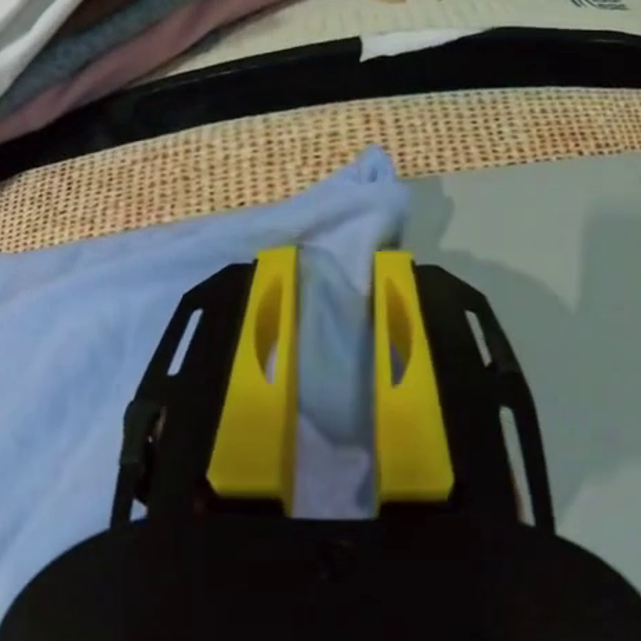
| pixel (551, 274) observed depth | 29.8 cm |
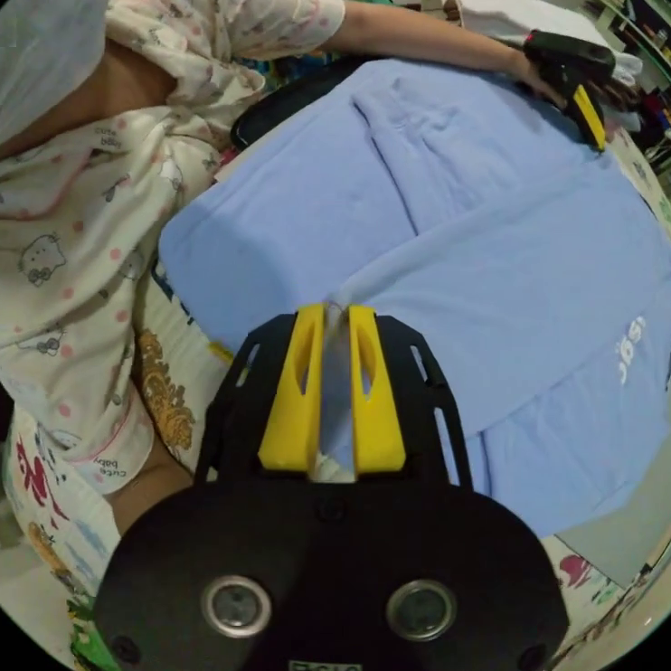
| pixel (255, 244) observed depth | 29.7 cm |
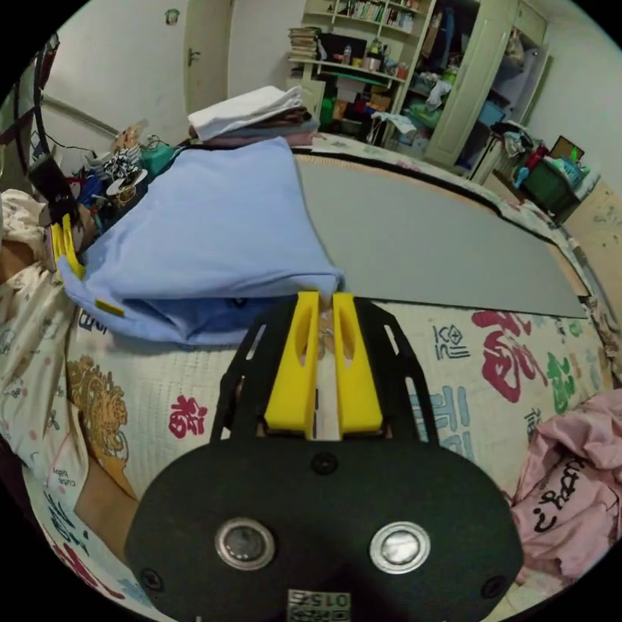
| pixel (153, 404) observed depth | 28.8 cm |
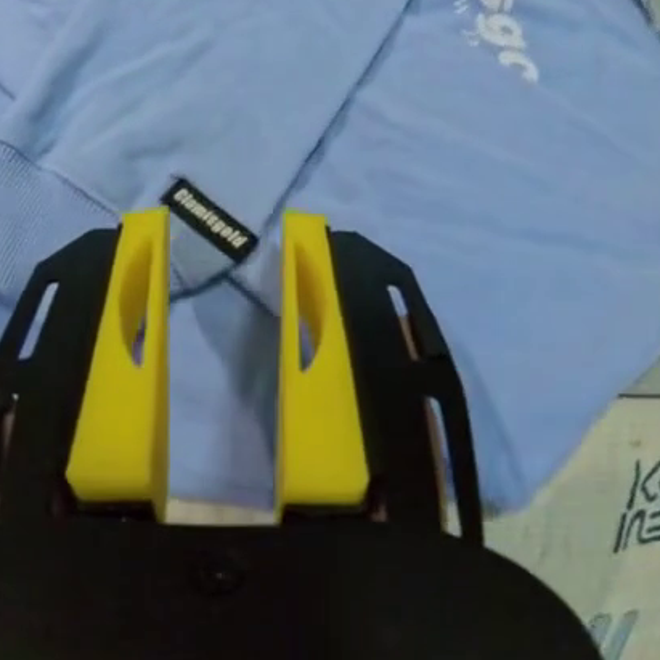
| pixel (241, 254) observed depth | 27.8 cm |
